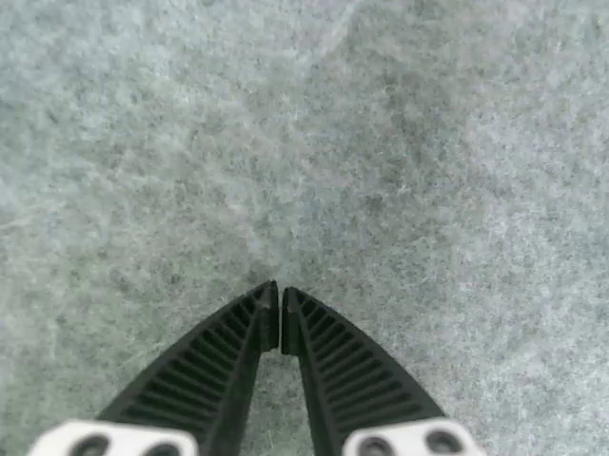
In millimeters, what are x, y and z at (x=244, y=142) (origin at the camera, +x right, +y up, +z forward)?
(-17, 24, 130)

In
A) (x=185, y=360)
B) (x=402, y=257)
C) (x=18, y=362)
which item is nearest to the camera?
(x=185, y=360)

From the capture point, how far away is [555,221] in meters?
0.155

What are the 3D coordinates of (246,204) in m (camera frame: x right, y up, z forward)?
(-0.016, 0.005, 0.129)

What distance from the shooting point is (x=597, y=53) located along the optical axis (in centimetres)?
16.0

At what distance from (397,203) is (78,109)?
98 millimetres

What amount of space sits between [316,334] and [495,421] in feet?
0.275

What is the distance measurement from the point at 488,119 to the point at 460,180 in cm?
2.4

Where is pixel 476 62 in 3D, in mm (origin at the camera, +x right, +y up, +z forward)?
(61, 55, 149)

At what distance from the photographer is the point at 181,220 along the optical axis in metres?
0.125

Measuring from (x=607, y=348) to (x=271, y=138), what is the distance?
144 millimetres

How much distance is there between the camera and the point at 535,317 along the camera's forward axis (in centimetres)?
15.2

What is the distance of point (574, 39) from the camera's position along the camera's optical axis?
0.519ft

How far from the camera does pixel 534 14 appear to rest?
0.507 ft

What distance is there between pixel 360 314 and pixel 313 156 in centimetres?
5.3

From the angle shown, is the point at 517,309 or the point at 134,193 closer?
the point at 134,193

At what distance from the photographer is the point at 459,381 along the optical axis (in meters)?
0.145

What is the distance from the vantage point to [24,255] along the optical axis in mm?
116

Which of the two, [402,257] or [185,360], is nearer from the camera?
[185,360]

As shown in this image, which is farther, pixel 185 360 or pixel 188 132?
pixel 188 132

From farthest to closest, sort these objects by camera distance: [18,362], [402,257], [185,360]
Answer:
1. [402,257]
2. [18,362]
3. [185,360]

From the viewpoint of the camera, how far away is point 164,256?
0.124 meters
